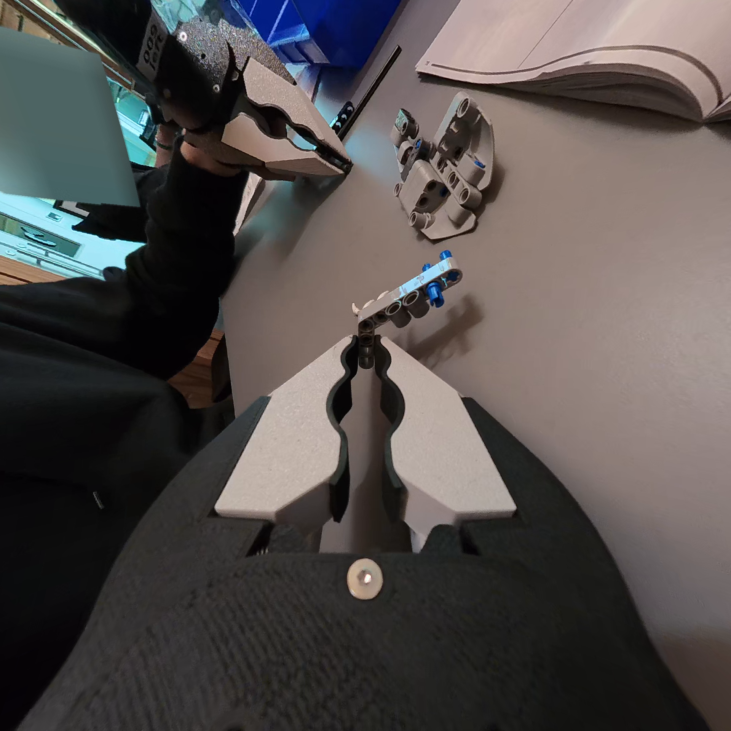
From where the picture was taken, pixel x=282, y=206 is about 0.34 meters away.
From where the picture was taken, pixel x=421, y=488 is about 0.07 meters away.
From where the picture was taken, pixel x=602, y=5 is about 0.12 meters away.
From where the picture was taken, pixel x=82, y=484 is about 0.22 meters away.
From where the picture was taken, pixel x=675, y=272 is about 0.09 meters away.
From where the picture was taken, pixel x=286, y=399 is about 0.09 meters away.
